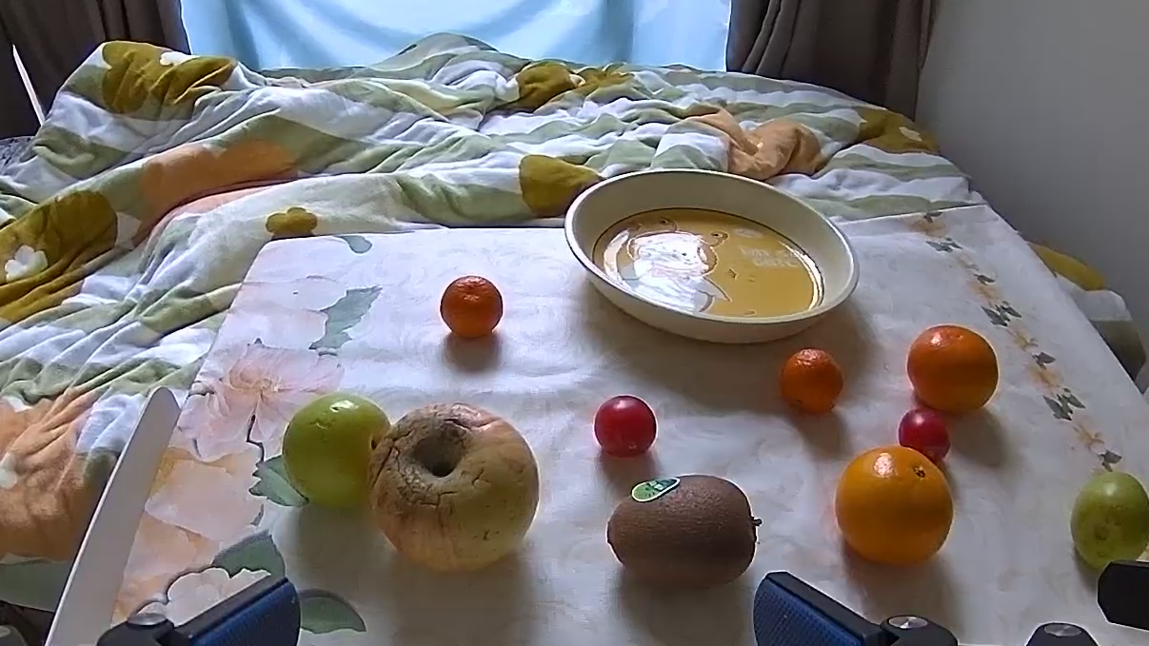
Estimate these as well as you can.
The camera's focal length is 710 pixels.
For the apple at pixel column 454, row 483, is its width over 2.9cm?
Yes.

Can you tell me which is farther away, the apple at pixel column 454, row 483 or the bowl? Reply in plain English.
The bowl is farther.

